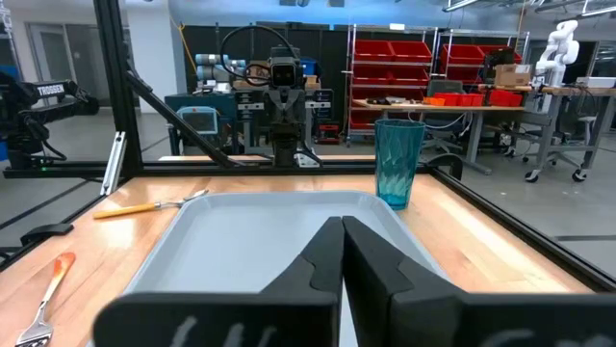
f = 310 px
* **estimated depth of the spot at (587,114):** 3033 millimetres
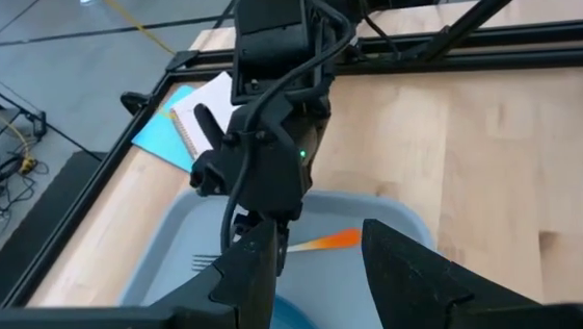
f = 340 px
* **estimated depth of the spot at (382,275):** 89 millimetres
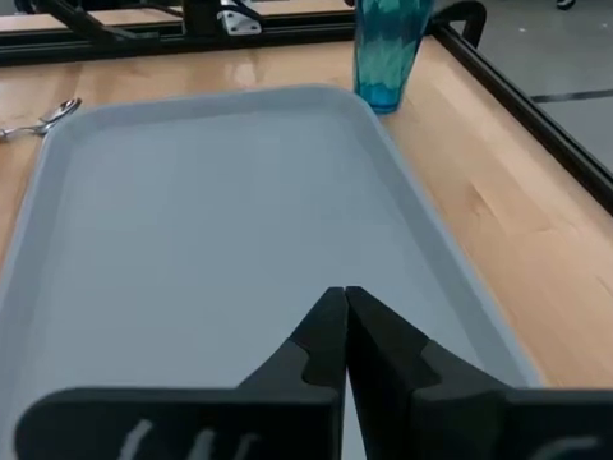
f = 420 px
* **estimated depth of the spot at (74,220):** 370 millimetres
